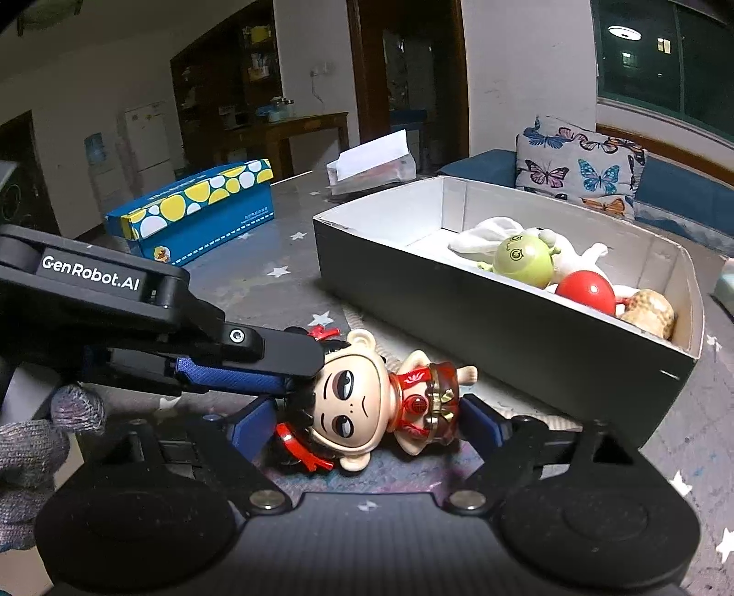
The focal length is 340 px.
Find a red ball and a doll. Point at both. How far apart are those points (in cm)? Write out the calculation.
Red ball: pixel (587, 288), depth ≈ 19.3 cm
Doll: pixel (340, 416), depth ≈ 12.8 cm
Offset across the image ≈ 16.8 cm
Depth offset = 19.3 - 12.8 = 6.5 cm
Straight-line distance = √(offset across the image² + depth offset²) = √(16.8² + 6.5²) = 18.0 cm
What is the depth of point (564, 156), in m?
1.250
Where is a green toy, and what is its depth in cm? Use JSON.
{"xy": [523, 259], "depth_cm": 22.2}
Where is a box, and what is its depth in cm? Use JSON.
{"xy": [386, 259], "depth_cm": 21.9}
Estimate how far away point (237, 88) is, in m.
2.976
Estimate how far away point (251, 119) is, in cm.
279.5
